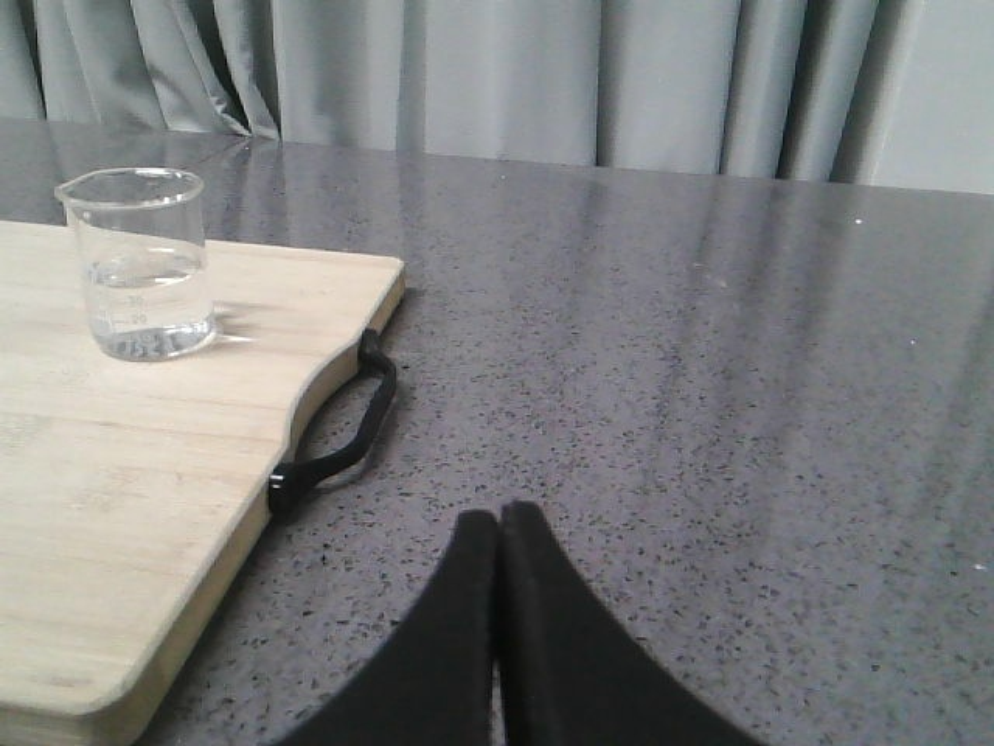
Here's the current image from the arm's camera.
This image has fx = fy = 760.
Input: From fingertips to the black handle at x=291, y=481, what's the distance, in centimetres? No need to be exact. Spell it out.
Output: Thirteen centimetres.
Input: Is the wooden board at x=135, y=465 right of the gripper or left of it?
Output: Left.
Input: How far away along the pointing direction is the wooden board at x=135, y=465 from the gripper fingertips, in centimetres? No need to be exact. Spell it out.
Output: Eleven centimetres.
